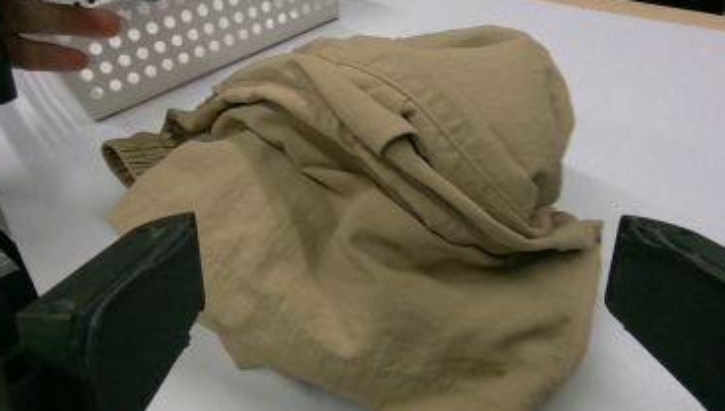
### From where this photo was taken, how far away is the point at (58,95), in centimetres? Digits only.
39.2

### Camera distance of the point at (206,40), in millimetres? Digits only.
375

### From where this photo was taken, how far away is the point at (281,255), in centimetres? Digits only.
16.2

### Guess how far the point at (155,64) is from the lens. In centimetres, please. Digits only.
35.6

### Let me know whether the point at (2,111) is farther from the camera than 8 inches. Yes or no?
Yes.

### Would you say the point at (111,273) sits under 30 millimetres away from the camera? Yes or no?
No.

